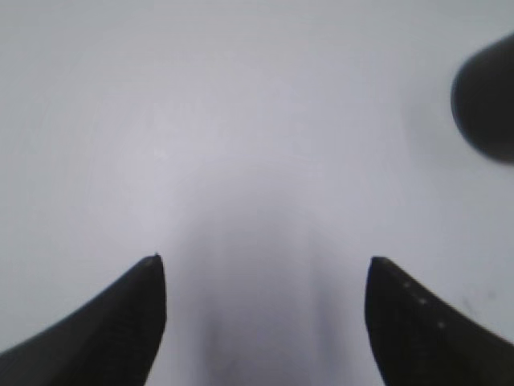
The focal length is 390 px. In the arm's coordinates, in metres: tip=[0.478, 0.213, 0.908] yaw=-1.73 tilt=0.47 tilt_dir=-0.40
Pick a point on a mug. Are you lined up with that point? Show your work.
Mug: pixel (485, 100)
Where the gripper would land: (236, 252)
Gap right in the picture ≈ 0.154 m
Gap up in the picture ≈ 0.100 m
Picture right, in the arm's axes = (cos(yaw), sin(yaw)) = (cos(-1.73), sin(-1.73)) = (-0.159, -0.987)
Picture up, in the arm's axes = (-sin(yaw), cos(yaw)) = (0.987, -0.159)
Move = gap right * picture right + gap up * picture up = 0.154 * (-0.159, -0.987) + 0.100 * (0.987, -0.159) = (0.074, -0.168) m
Target = tip + move = (0.478, 0.213) + (0.074, -0.168) = (0.552, 0.045) m
Distance to move = sqrt(0.074^2 + (-0.168)^2) = 0.184 m
Lined up (within 0.02 m)? 0.184 >= 0.02, so no
